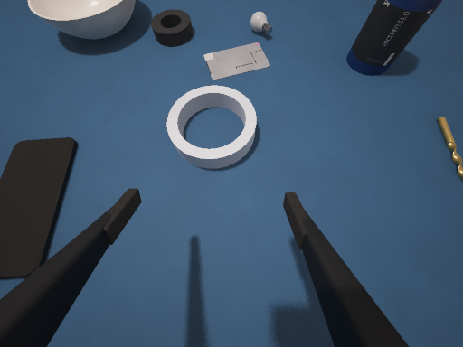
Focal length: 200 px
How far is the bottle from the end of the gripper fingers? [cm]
27.4
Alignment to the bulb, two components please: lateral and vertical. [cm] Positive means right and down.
5.3, -12.6
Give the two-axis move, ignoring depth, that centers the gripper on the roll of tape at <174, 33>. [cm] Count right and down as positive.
-7.2, -11.2
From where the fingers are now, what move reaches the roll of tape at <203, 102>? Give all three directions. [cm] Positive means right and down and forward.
-2.5, -3.0, 16.0
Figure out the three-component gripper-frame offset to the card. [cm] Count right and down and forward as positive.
1.7, -7.7, 23.3
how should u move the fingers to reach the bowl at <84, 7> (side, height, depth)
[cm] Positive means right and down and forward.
-23.9, -15.8, 32.7
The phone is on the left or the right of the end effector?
left
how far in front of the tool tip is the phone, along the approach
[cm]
6.9
